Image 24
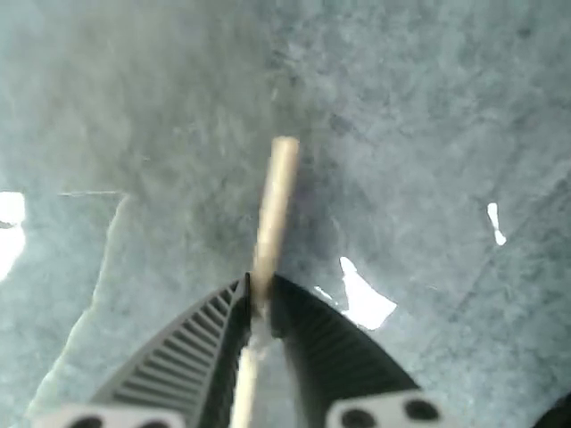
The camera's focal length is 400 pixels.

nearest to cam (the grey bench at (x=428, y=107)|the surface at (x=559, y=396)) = grey bench at (x=428, y=107)
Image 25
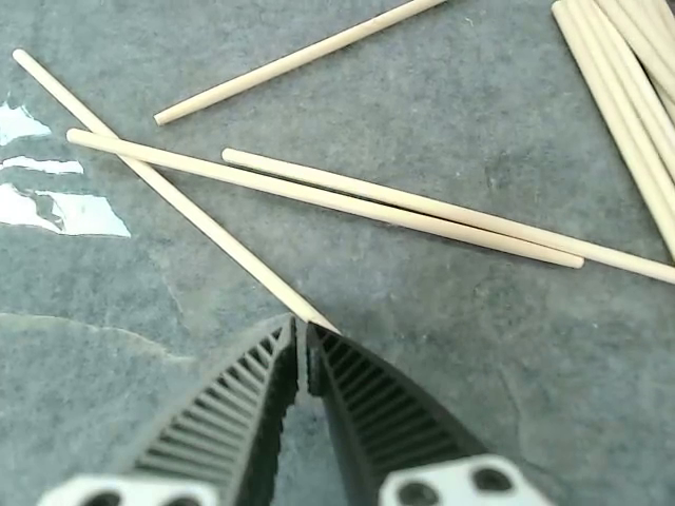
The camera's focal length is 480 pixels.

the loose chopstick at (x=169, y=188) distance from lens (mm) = 179
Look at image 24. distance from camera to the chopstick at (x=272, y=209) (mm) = 113
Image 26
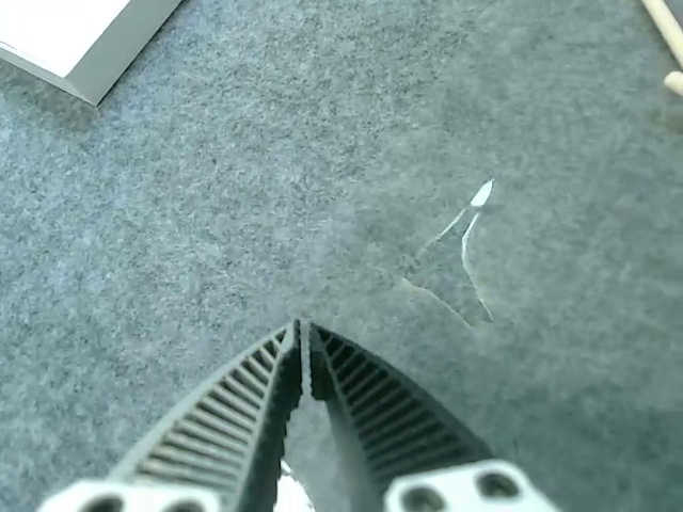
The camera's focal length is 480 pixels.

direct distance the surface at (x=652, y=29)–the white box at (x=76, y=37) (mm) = 252
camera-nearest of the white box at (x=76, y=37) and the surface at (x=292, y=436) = surface at (x=292, y=436)
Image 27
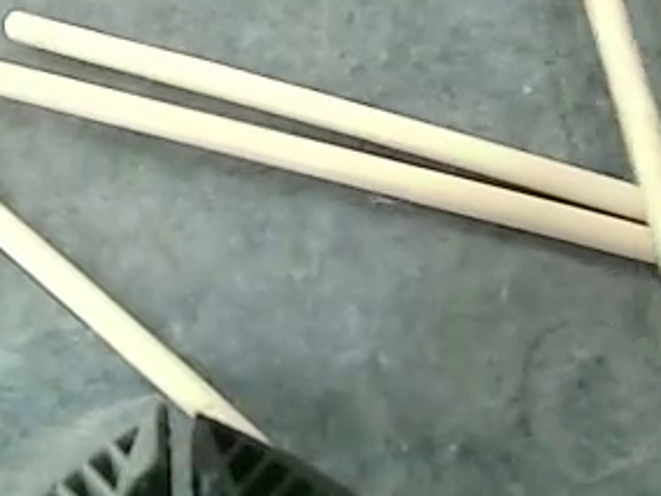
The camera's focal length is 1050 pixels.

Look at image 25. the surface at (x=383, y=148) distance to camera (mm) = 190
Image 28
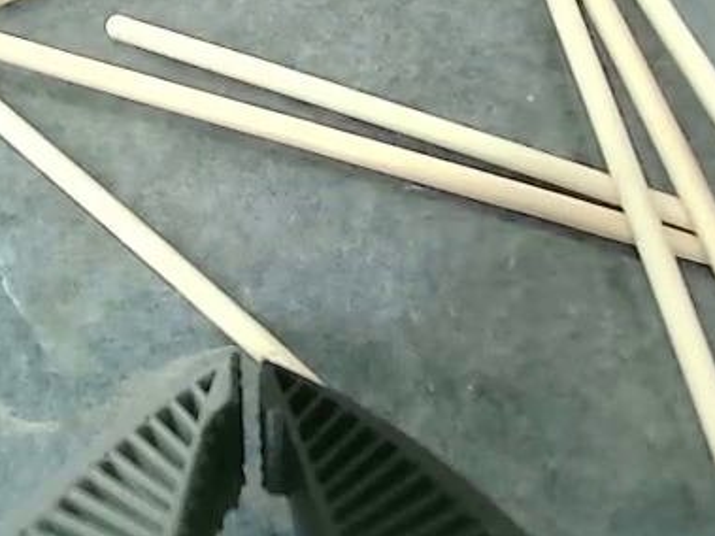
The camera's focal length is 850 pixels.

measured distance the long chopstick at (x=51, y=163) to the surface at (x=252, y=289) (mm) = 49
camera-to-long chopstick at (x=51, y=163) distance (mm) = 171
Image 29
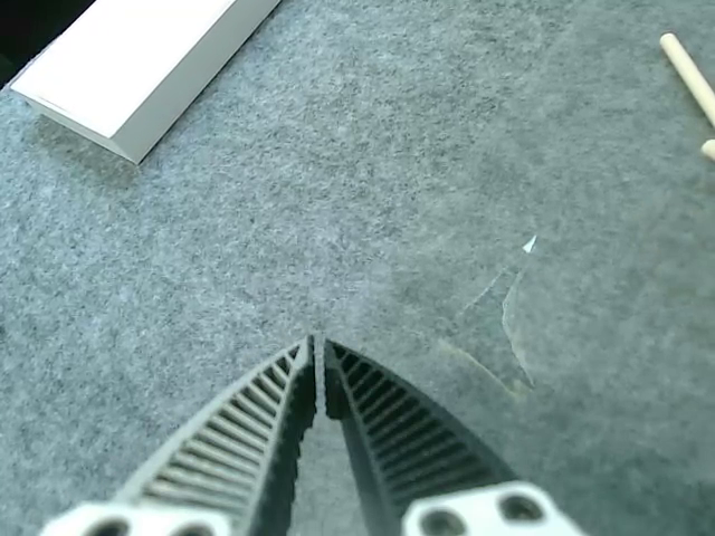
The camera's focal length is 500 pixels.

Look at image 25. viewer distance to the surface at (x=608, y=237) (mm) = 175
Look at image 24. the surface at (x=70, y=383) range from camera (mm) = 139
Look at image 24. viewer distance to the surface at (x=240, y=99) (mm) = 110
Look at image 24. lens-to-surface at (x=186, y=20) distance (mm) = 105
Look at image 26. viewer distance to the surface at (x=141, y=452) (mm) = 85
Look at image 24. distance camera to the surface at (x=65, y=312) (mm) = 131
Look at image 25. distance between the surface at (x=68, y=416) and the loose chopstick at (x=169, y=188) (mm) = 85
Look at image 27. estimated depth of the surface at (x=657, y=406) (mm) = 168
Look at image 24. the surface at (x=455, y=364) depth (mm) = 132
